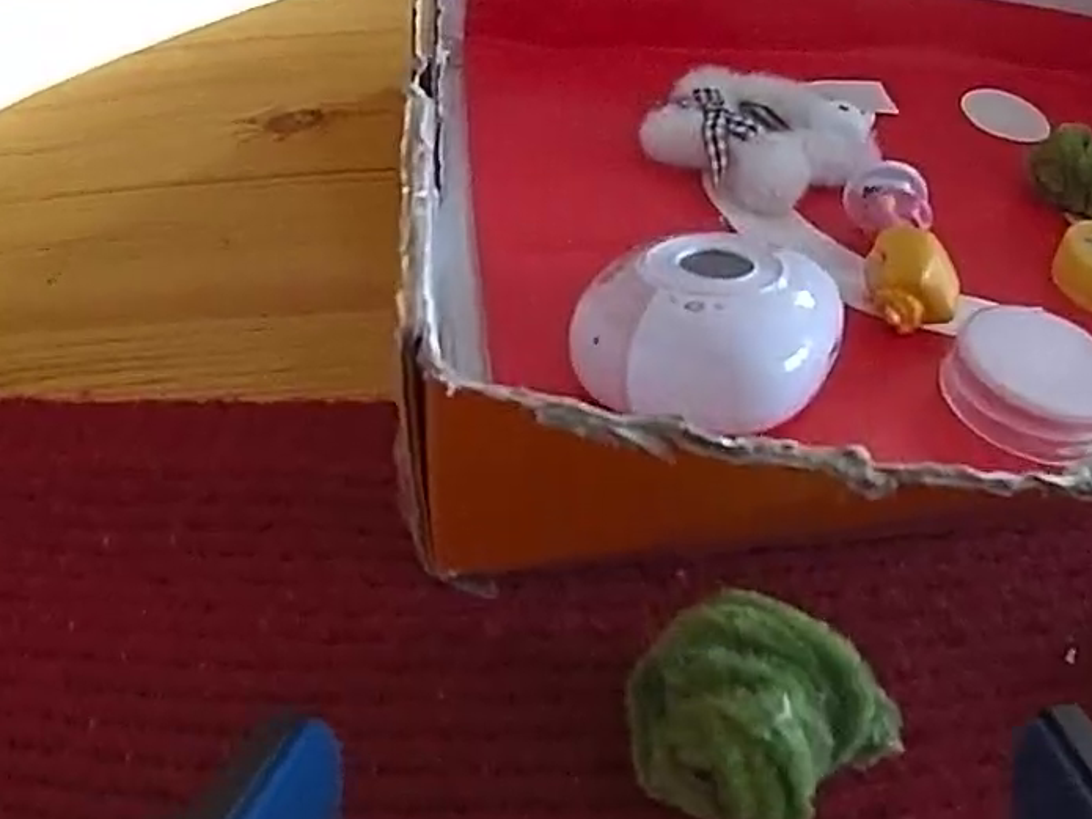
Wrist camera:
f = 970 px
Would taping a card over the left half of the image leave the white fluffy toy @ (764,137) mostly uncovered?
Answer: yes
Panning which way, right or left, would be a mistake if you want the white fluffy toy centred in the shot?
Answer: left
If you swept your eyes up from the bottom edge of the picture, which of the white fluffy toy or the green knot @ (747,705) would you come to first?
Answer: the green knot
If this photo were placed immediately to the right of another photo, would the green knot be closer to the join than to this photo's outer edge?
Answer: no
